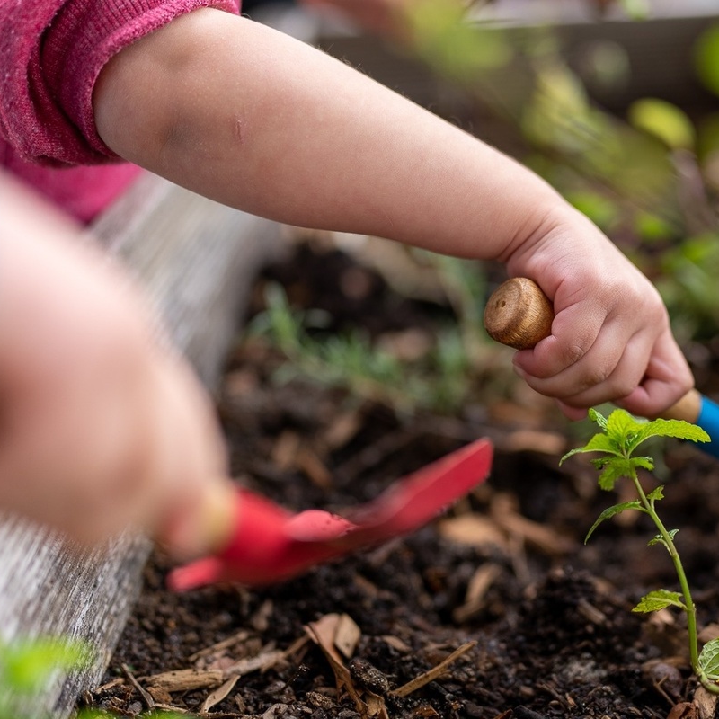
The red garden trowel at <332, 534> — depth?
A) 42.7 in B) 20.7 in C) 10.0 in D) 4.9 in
B) 20.7 in
